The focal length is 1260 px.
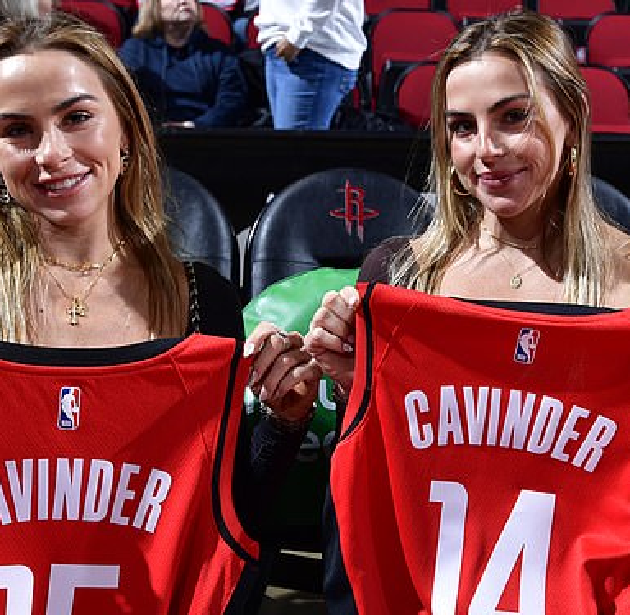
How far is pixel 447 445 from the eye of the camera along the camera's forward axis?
1.87m

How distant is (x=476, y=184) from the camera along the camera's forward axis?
6.92ft

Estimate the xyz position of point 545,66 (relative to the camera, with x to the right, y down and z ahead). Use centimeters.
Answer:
(38, -40, 208)

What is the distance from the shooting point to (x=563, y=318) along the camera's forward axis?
1.87m

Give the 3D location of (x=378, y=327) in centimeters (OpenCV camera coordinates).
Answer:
(9, 3, 188)

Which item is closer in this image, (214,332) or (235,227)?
(214,332)

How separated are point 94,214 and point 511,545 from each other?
32.6 inches

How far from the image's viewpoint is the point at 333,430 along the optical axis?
2.35 metres

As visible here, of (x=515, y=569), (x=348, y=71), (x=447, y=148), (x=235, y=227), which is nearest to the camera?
(x=515, y=569)

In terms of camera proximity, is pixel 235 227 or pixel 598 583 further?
pixel 235 227

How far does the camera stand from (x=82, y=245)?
2036 millimetres

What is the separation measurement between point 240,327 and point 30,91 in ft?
1.63

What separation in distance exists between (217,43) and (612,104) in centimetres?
175

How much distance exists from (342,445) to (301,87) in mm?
3055

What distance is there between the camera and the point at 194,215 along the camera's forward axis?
314cm

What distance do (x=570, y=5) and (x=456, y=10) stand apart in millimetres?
749

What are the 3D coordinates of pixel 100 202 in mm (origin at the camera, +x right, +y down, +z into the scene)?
(-341, -167, 2004)

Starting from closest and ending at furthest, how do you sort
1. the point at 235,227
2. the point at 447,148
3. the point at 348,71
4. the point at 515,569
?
the point at 515,569 → the point at 447,148 → the point at 235,227 → the point at 348,71

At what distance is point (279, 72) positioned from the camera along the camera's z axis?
15.6 feet

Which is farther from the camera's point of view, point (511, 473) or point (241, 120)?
point (241, 120)

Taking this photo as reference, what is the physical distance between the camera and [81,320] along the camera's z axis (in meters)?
1.98

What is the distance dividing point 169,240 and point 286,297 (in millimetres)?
380

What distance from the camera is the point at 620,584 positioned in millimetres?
1862
